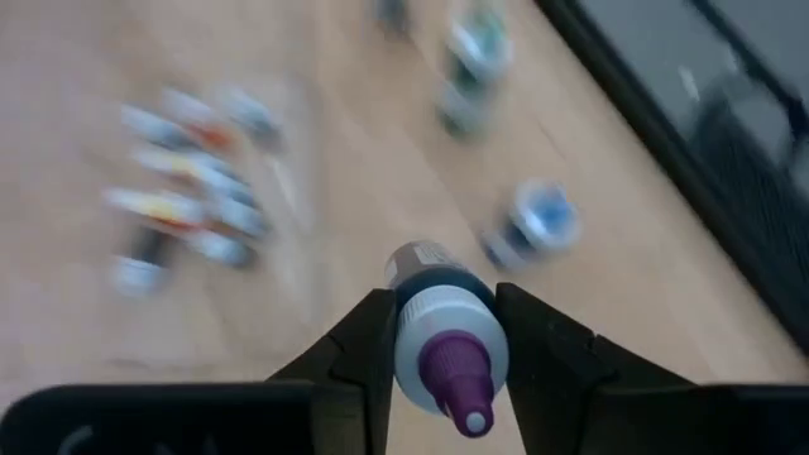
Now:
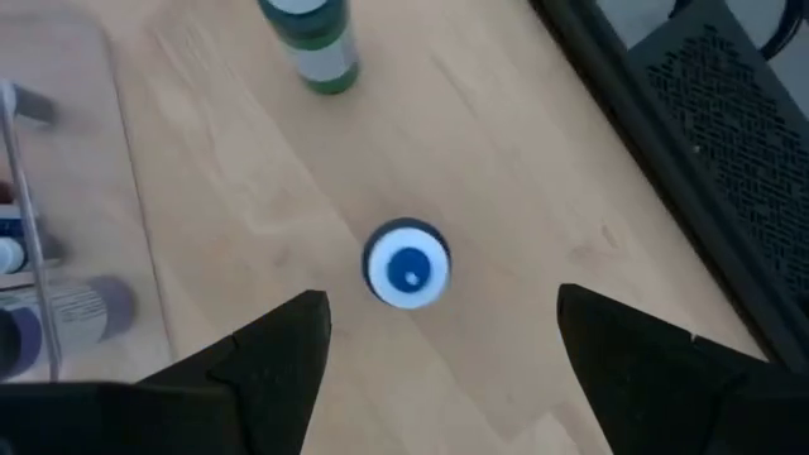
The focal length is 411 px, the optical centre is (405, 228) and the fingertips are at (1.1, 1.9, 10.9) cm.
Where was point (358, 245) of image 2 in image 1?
[475, 239]
